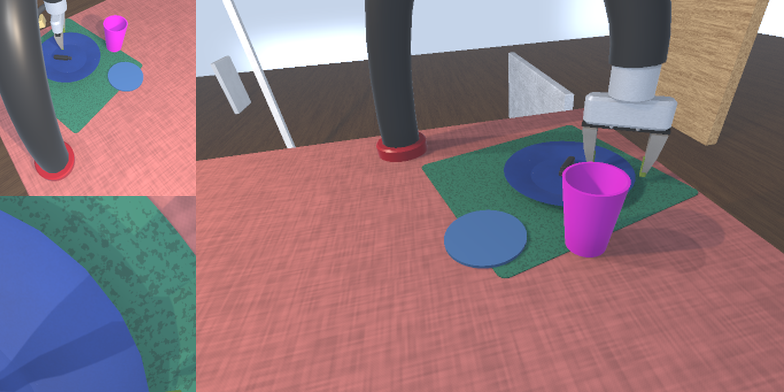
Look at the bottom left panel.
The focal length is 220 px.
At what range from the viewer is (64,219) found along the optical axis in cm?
7.3

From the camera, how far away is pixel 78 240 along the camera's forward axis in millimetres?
76

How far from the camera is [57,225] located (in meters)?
0.073

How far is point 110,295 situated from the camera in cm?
8.1
